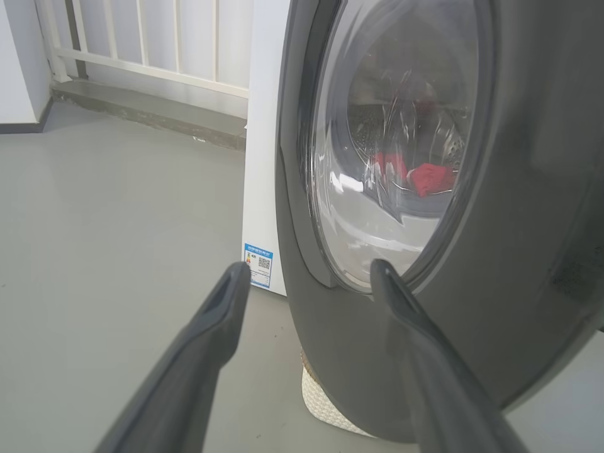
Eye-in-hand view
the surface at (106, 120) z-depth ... 135.6cm
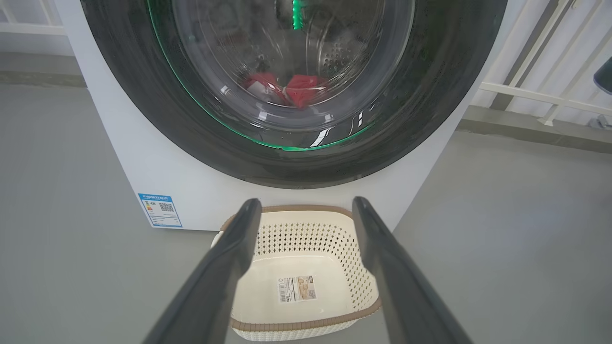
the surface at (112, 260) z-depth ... 49.5cm
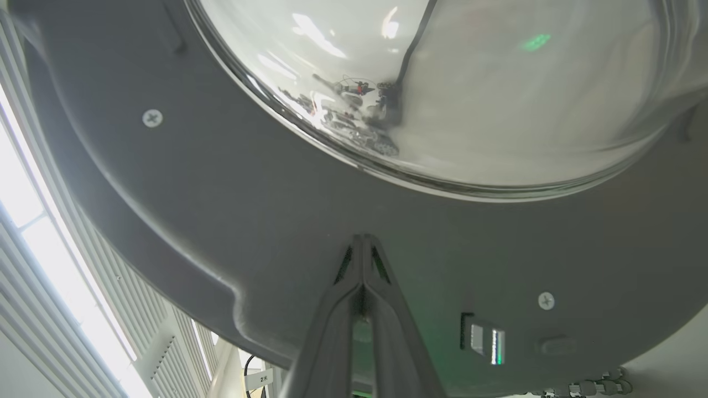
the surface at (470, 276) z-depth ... 11.0cm
